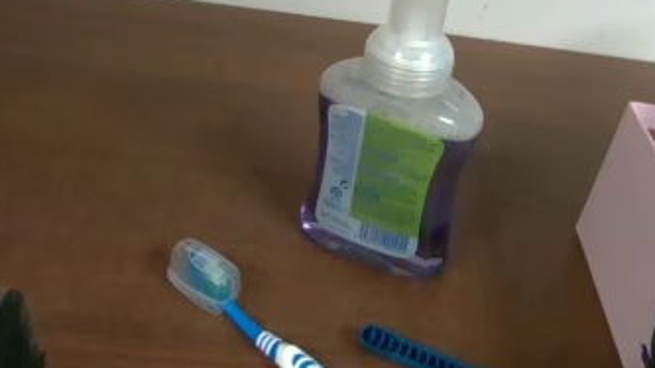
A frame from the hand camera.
TCP advance needed to reach the blue-and-white toothbrush at x=205, y=280 (centimeters): 16
the bottle at x=402, y=117 observed depth (centimeters): 29
the blue-and-white toothbrush at x=205, y=280 L/R of the gripper: left
